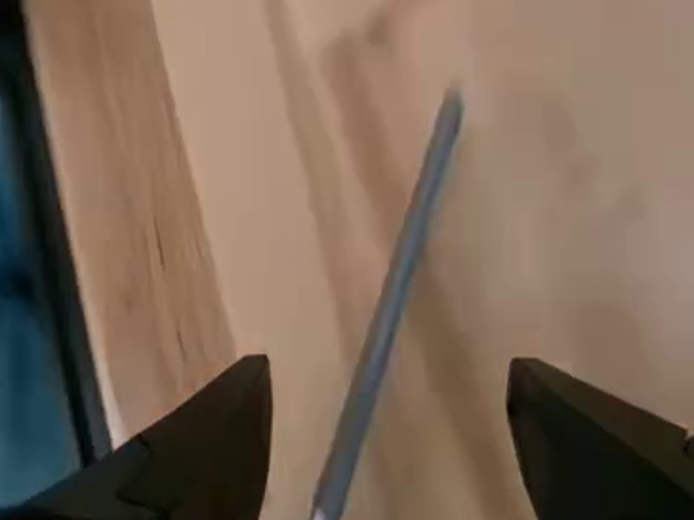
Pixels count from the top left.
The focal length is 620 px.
* **the spot at pixel [191, 376] observed depth (centimeters):** 18.0
* **distance from camera to the spot at pixel [361, 286] (centimeters):** 16.3
* **the spot at pixel [689, 319] depth (centimeters):** 13.4
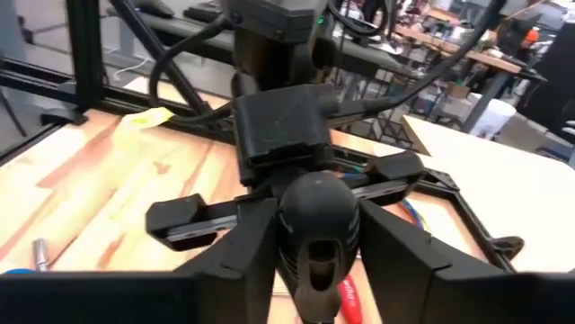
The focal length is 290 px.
* **the spot at pixel [185, 202] observed depth (centimeters):** 18.0
* **distance from camera to the spot at pixel [145, 238] (centimeters):** 33.5
* **the spot at pixel [46, 18] depth (centimeters):** 278.9
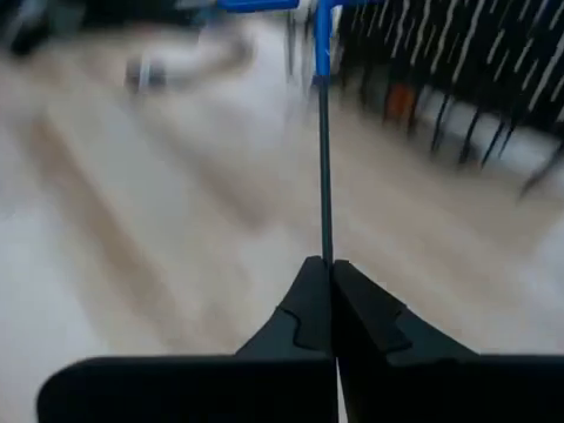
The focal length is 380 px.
* **the spot at pixel [107, 333] observed depth (centimeters):** 20.8
* **distance from camera to the spot at pixel [507, 62] (centimeters):** 32.4
* **the spot at pixel [454, 69] depth (centimeters):** 36.4
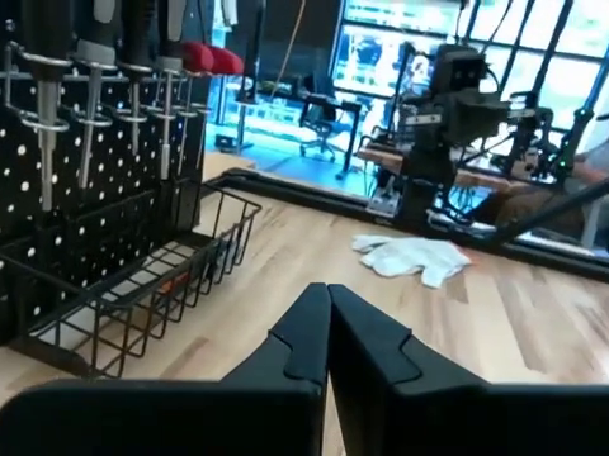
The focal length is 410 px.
* **the spot at pixel [71, 113] observed depth (centimeters):** 26.3
* **distance from camera to the spot at pixel [33, 286] (centimeters):** 27.2
* **the spot at pixel [591, 74] depth (centimeters):** 299.0
